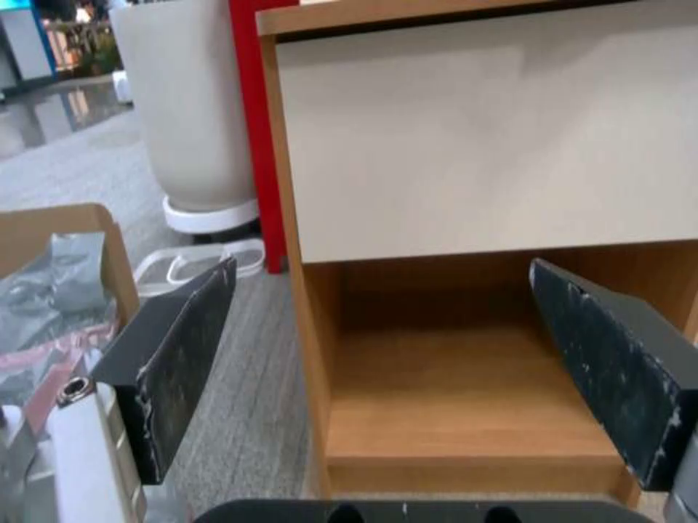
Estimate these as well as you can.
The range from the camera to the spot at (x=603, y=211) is 11.5 inches.
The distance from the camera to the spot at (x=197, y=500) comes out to 18.9 inches.
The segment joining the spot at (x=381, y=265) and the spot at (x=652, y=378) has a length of 22.9 inches.
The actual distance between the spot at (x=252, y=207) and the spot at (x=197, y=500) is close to 25.0 inches.
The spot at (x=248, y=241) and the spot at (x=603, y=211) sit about 33.9 inches from each other.
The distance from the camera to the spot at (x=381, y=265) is 25.9 inches.
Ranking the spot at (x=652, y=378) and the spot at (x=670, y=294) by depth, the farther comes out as the spot at (x=670, y=294).
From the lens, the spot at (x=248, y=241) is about 39.2 inches away.
